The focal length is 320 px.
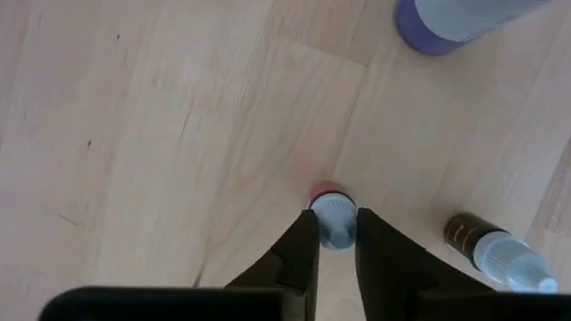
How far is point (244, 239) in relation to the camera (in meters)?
0.140

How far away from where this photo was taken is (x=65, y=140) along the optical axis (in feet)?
0.448

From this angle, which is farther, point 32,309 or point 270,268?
point 32,309

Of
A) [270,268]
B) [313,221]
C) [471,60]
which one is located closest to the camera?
[270,268]

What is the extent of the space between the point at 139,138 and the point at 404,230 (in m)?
0.122

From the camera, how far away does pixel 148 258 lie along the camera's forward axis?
0.142m

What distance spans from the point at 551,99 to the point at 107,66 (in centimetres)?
18.7

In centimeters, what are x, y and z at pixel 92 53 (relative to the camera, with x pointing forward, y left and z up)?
(13.3, 7.9, 4.4)

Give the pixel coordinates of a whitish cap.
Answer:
(333, 217)

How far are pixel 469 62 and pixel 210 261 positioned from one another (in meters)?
0.141

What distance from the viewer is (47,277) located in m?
0.143

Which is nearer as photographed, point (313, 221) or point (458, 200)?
point (313, 221)

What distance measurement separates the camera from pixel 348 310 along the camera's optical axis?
0.143m

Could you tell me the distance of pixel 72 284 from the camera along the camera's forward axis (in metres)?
0.144

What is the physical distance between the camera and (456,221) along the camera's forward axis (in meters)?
0.133

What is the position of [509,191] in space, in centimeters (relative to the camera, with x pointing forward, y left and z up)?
(13.6, -9.9, -1.4)

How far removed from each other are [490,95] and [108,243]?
0.583ft

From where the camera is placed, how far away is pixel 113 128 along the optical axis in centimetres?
13.6

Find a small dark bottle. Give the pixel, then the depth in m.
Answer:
(499, 253), 0.113 m
